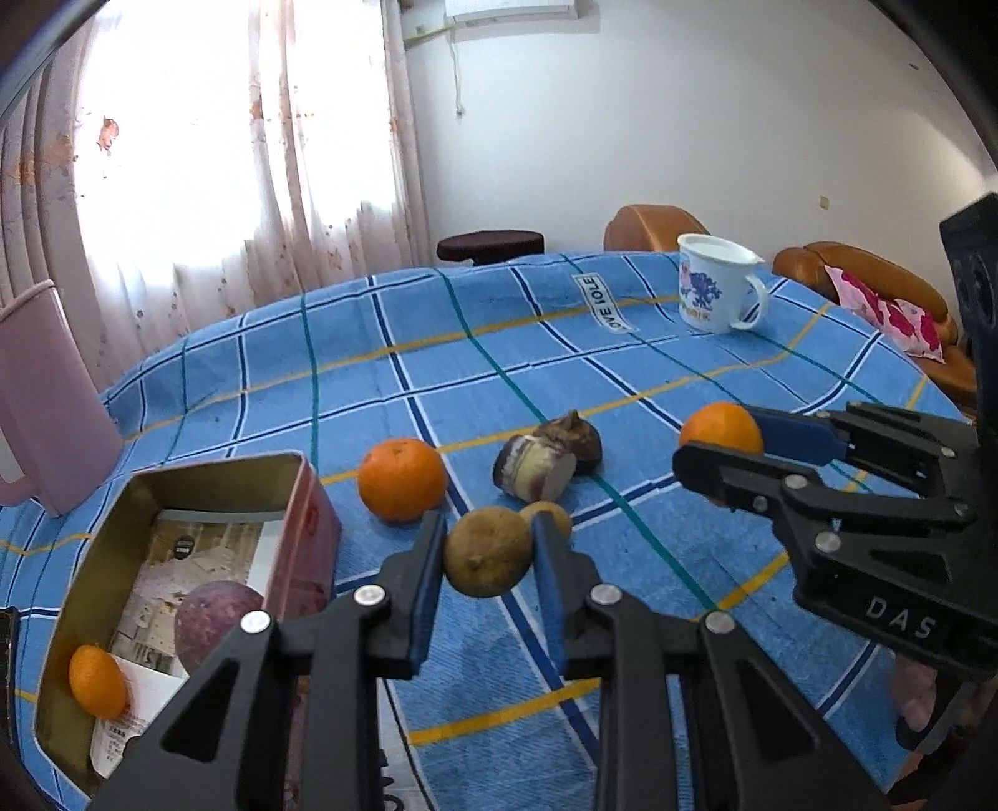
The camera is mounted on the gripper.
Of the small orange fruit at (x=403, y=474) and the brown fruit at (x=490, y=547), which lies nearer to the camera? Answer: brown fruit
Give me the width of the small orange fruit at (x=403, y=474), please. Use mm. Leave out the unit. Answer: 47
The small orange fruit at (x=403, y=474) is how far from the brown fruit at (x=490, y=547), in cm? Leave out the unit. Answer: 9.2
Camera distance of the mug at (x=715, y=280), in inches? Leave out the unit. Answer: 13.0
